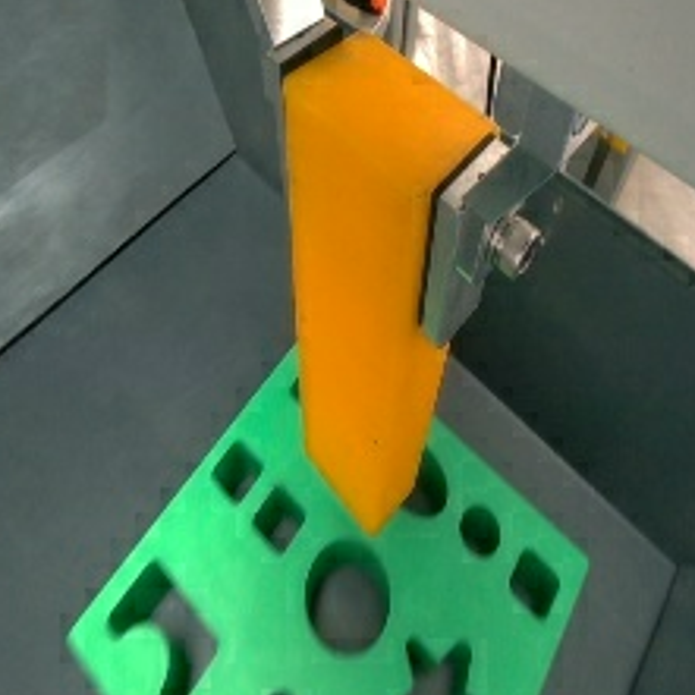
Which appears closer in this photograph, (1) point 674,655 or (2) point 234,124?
(1) point 674,655

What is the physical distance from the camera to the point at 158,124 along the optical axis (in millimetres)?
490

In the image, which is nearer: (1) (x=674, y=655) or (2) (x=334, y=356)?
(2) (x=334, y=356)

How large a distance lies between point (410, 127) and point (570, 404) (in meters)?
0.306

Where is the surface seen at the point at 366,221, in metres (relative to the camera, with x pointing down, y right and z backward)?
(-0.024, 0.005, -0.124)

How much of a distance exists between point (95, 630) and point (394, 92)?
0.961 feet

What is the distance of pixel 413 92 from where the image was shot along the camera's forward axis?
127mm

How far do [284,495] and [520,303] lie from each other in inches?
8.10

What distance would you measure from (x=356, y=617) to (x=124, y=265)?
0.324m

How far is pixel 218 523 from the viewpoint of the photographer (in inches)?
12.64

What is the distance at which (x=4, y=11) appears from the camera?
423 mm

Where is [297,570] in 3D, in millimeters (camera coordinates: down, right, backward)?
(105, -31, -310)

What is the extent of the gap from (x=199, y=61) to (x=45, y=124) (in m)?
0.156

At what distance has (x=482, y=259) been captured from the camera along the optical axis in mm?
109

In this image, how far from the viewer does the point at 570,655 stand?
13.23 inches

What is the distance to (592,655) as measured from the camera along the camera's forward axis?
1.103ft

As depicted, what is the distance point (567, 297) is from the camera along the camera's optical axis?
34.8 cm

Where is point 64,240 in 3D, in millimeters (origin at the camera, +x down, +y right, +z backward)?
(-74, -260, -448)

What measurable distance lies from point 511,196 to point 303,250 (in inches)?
2.81

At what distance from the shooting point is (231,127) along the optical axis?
0.525 metres

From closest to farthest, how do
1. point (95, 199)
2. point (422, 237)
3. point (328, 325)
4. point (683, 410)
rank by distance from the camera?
point (422, 237) < point (328, 325) < point (683, 410) < point (95, 199)

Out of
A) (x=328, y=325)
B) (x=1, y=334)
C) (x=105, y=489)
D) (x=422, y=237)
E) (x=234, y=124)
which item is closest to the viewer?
(x=422, y=237)
